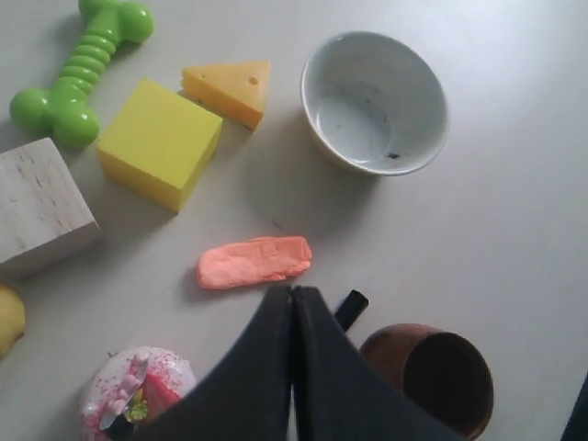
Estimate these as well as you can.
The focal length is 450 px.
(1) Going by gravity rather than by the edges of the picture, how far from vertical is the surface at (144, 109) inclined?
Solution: 89 degrees
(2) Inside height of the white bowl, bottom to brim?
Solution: 47 mm
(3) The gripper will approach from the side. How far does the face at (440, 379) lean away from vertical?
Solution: 25 degrees
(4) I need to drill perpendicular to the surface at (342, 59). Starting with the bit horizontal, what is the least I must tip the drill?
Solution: 23 degrees
